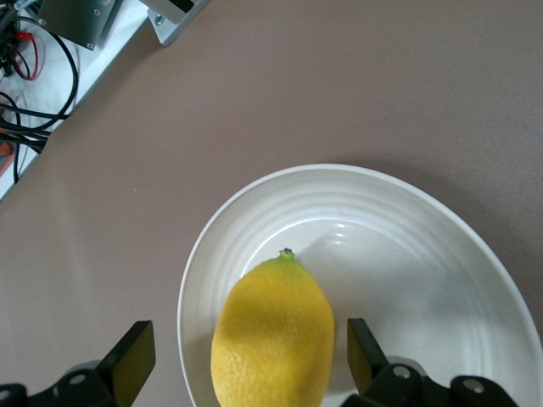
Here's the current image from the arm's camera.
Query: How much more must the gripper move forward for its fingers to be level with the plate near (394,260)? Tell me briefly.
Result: About 0.5 inches along the axis.
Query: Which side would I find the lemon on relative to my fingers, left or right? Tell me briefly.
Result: The lemon? right.
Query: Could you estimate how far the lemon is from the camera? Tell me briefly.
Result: About 5.8 inches from the camera.
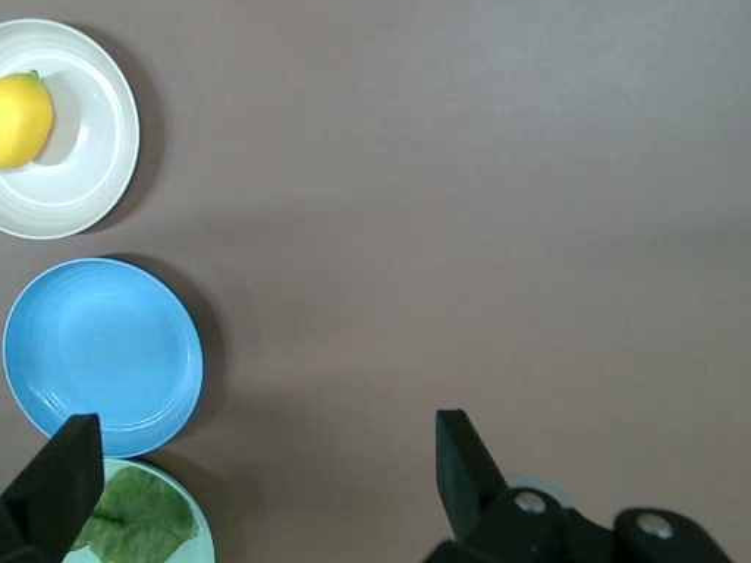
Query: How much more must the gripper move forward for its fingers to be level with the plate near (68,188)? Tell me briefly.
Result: About 14.8 inches along the axis.
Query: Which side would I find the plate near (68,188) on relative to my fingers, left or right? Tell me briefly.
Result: The plate near (68,188)? left.
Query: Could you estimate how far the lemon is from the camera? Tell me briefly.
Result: About 18.6 inches from the camera.
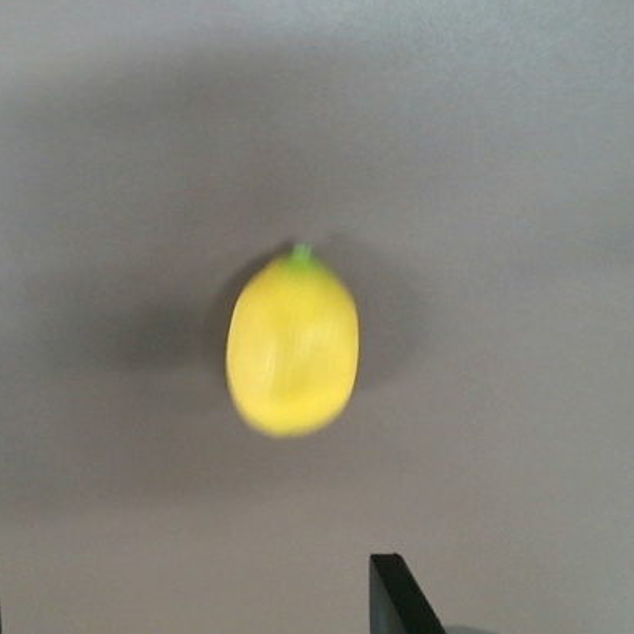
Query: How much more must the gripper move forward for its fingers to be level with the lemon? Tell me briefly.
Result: About 4.6 inches along the axis.
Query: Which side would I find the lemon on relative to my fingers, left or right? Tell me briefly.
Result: The lemon? right.
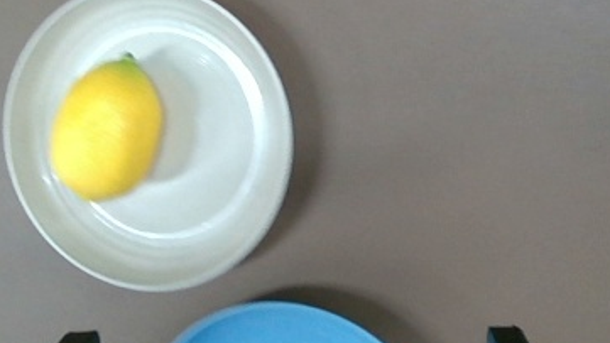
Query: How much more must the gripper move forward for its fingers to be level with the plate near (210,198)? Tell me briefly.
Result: About 10.3 inches along the axis.
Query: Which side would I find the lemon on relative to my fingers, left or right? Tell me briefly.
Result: The lemon? left.
